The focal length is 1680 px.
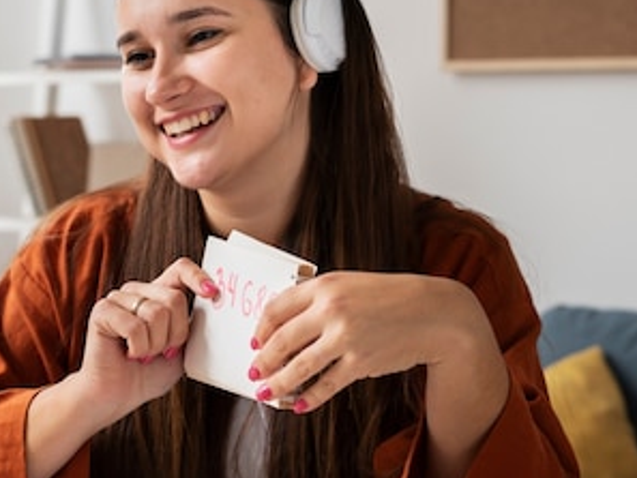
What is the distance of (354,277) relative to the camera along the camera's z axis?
4.31ft

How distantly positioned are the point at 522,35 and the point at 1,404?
1731 mm

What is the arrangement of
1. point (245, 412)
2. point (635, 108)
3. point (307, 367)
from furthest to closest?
point (635, 108)
point (245, 412)
point (307, 367)

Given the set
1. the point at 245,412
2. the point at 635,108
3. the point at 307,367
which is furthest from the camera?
the point at 635,108

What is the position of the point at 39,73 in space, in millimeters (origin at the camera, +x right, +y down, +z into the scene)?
(-535, -317, 3213)

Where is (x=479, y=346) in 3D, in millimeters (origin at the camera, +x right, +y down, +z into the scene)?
(132, 88, 1391)

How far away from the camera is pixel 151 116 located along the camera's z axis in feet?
5.33

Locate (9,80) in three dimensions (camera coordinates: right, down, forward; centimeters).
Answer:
(-60, -31, 323)

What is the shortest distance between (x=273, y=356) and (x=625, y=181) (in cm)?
187

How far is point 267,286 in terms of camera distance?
133 centimetres

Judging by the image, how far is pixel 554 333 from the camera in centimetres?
292

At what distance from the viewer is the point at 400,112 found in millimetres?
3227

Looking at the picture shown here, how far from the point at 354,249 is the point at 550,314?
1337 mm

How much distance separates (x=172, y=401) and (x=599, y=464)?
121cm

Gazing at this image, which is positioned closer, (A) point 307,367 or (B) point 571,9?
(A) point 307,367

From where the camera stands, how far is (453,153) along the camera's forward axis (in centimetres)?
319

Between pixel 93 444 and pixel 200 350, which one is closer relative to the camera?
pixel 200 350

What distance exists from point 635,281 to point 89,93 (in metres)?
1.16

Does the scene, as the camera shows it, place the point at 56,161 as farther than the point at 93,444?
Yes

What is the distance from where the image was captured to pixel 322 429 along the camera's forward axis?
162 centimetres

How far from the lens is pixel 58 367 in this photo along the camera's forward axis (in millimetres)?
1742

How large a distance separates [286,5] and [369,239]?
25 centimetres

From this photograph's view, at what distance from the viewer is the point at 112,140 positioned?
11.2 ft
